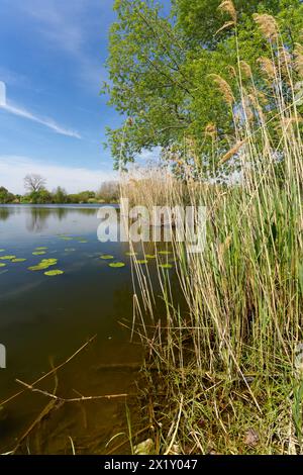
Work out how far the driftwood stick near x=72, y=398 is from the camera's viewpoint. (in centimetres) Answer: 160.5 centimetres.
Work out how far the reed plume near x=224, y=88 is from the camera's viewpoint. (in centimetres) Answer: 184.2 centimetres.
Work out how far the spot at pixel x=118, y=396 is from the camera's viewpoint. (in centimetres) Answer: 163.1 centimetres.
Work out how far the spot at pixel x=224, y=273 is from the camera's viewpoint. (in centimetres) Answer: 175.6 centimetres.
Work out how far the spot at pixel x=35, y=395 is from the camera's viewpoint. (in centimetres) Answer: 162.8 centimetres.
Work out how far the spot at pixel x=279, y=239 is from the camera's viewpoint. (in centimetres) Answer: 167.5 centimetres.
